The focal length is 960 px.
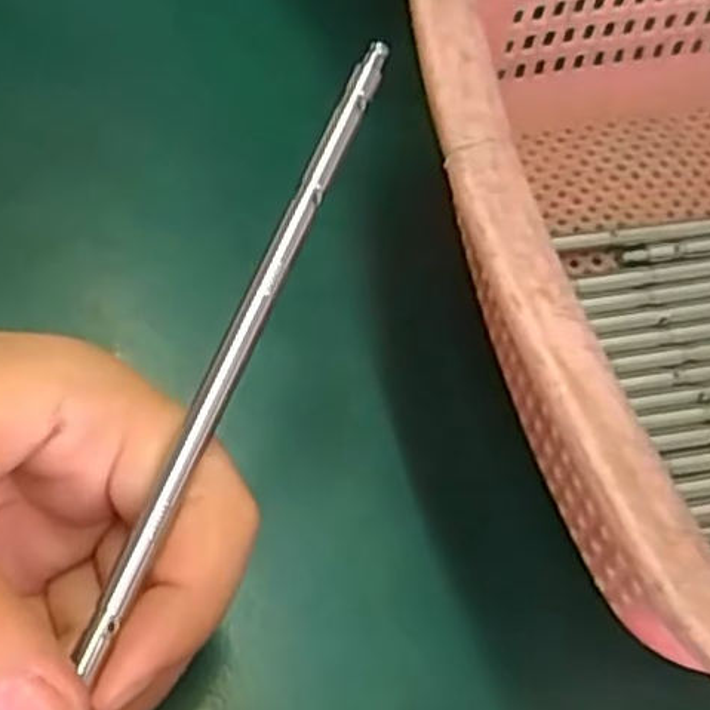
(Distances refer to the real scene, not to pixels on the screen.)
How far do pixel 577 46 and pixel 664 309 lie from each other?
0.287ft

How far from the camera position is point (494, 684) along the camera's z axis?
0.226 metres

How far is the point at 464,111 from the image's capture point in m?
0.207

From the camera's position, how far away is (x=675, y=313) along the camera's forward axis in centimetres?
26.9

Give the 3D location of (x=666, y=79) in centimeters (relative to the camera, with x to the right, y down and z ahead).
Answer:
(9.2, -8.3, 32.4)

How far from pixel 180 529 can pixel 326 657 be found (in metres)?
0.070

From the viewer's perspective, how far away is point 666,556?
0.164 meters

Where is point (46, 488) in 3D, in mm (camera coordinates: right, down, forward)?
(-58, 25, 172)

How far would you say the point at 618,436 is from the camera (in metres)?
0.173

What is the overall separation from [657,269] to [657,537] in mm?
127

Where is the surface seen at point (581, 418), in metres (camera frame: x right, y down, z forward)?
(0.038, 0.012, 0.174)

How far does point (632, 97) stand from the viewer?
1.062 ft

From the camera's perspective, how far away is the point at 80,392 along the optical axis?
0.169 meters

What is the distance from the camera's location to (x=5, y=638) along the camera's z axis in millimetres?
140

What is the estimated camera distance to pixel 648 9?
11.95 inches

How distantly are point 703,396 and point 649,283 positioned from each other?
1.40 inches
